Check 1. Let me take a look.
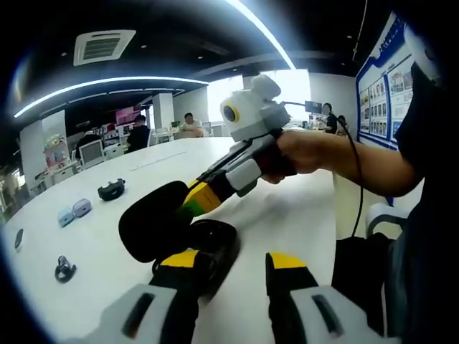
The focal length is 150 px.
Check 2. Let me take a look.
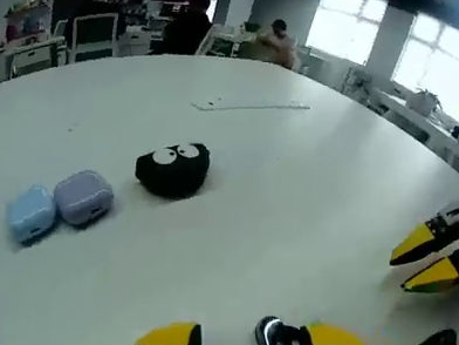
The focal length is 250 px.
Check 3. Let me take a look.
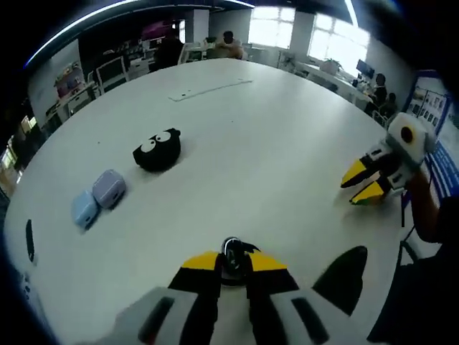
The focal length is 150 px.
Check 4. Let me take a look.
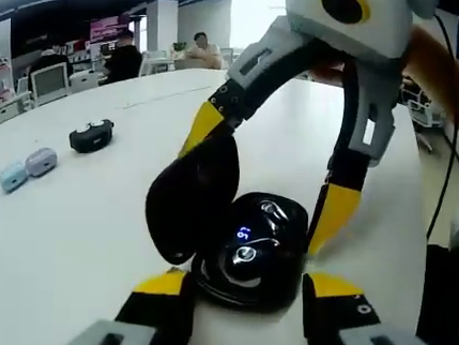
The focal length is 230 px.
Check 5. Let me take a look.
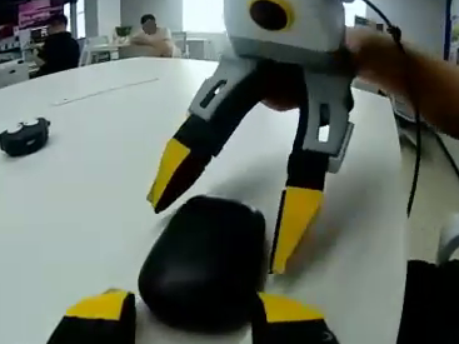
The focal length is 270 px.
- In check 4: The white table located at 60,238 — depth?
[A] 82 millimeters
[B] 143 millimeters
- B
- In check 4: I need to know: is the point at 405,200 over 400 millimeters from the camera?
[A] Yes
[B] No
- B
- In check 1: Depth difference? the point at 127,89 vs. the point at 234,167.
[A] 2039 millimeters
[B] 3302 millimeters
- B
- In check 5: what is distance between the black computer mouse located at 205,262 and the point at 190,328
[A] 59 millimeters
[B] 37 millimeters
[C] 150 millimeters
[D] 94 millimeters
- B
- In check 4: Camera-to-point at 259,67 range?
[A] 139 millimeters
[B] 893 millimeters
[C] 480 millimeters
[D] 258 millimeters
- A
